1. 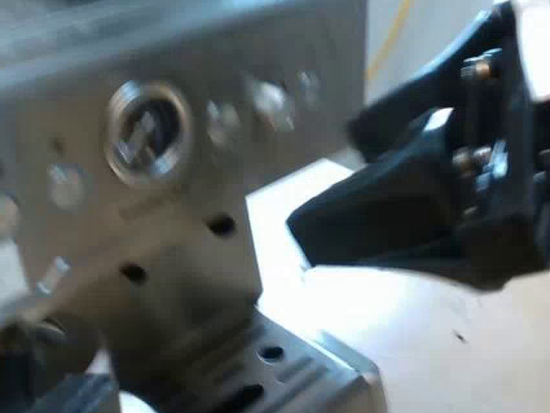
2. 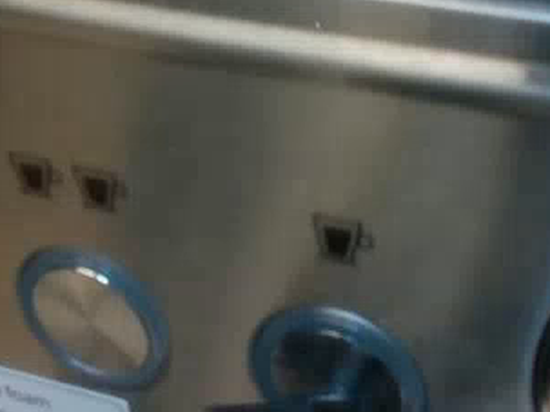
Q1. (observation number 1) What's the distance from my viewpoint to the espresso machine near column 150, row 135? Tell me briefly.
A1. 352 mm from the camera.

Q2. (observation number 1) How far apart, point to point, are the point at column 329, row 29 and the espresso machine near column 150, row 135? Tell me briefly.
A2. Best guess: 116 mm.

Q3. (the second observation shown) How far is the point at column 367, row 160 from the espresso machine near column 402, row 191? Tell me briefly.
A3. It comes to 4 mm.

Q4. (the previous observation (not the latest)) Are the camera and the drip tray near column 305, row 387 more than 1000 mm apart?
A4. no

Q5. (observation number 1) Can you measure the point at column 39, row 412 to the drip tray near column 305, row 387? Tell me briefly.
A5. approx 443 mm

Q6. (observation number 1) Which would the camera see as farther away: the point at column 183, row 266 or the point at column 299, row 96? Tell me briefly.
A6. The point at column 183, row 266, it's more distant.

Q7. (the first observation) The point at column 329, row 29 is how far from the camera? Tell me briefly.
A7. About 408 mm.

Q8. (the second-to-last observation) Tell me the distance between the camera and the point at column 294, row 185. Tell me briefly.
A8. Depth: 888 mm.

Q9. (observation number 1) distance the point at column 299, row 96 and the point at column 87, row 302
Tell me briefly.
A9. They're about 195 mm apart.

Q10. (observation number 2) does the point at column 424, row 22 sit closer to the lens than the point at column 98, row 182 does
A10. yes

